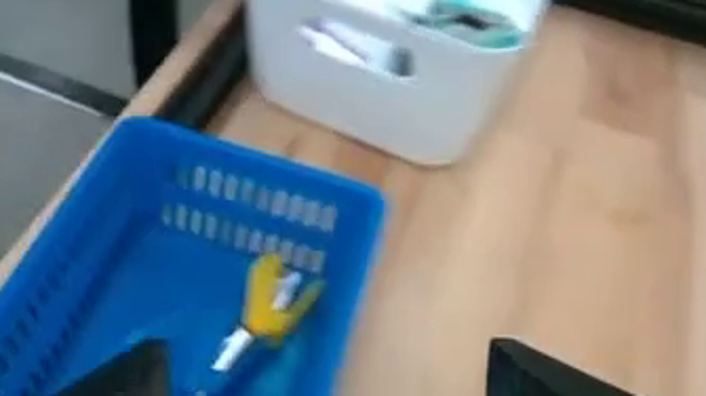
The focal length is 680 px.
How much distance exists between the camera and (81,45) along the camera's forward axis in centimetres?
162.4

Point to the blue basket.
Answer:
(97,319)

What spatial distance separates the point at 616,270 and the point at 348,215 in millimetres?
146

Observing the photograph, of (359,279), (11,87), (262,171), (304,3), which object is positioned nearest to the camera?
(359,279)

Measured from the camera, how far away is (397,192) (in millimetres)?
346

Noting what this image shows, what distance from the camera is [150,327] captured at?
269mm

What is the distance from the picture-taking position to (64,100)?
1.497 meters

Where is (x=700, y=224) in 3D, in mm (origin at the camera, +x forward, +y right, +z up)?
(367, 174, -14)

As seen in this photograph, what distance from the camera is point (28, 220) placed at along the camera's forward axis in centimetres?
127.8

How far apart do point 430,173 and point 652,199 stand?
0.116m

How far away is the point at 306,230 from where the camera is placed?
0.282 m

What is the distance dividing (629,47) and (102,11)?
155.0cm

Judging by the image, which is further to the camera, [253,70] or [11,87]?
[11,87]

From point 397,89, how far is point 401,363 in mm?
127

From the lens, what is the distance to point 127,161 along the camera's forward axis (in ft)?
0.888

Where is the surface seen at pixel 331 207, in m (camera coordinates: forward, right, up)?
(0.271, -0.009, -0.004)

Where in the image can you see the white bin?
(414,9)

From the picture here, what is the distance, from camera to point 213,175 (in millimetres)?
277

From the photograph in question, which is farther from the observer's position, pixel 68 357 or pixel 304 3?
pixel 304 3
